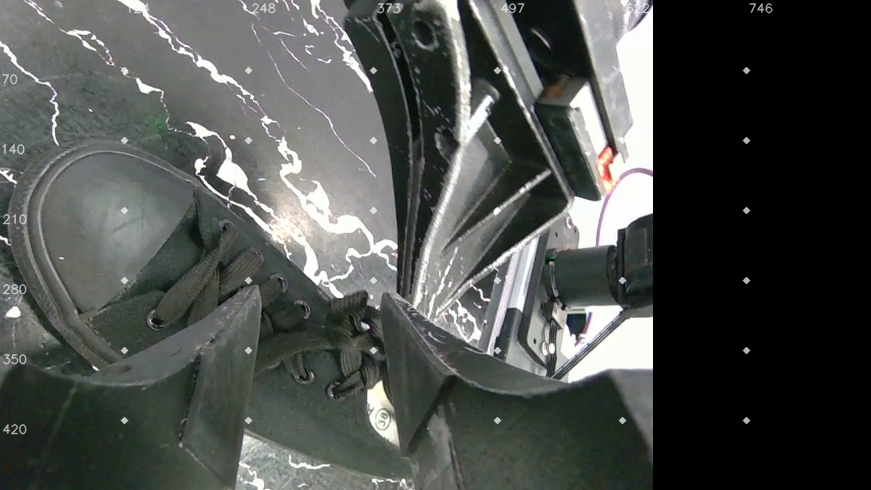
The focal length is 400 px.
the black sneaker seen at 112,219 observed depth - 148 mm.
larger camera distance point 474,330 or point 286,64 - Point 474,330.
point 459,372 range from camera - 74 mm.
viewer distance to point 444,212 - 137 mm.
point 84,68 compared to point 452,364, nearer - Point 452,364.
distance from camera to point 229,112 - 234 mm.
